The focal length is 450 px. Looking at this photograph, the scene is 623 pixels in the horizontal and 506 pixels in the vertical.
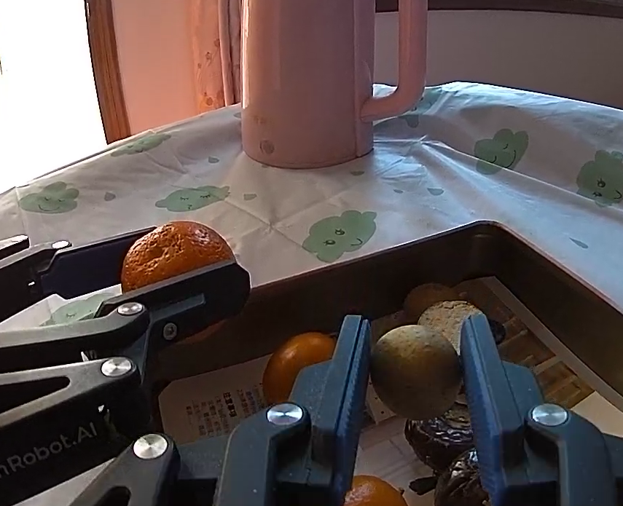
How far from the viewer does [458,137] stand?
0.393m

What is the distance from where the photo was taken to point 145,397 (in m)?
0.092

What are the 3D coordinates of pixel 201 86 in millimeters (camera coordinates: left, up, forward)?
(271, 377, 976)

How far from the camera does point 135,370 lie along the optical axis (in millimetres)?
90

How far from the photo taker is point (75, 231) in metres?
0.349

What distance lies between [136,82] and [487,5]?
106.8 centimetres

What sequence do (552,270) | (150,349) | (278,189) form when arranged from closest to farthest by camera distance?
1. (150,349)
2. (552,270)
3. (278,189)

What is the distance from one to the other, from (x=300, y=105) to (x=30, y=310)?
11.28 inches

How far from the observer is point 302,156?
41.5 centimetres

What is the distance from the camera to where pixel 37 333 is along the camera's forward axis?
9.8 cm

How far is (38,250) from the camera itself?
152mm

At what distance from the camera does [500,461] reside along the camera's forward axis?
0.067 metres

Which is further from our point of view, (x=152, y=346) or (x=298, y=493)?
(x=152, y=346)

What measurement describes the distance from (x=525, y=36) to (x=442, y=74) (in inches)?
15.11

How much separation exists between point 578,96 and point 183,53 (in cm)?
151.6

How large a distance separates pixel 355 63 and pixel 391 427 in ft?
1.040

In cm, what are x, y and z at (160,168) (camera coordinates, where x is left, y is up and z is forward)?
(15.4, 8.0, 42.8)

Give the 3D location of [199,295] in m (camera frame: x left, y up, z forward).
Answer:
(0.036, -0.014, 0.138)

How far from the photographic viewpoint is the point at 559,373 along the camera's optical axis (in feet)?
0.604

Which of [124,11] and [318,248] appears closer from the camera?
[318,248]

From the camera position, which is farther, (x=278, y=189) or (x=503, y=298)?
(x=278, y=189)

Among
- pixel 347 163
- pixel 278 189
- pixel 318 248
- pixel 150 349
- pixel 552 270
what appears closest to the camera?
pixel 150 349

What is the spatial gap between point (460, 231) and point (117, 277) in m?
0.166
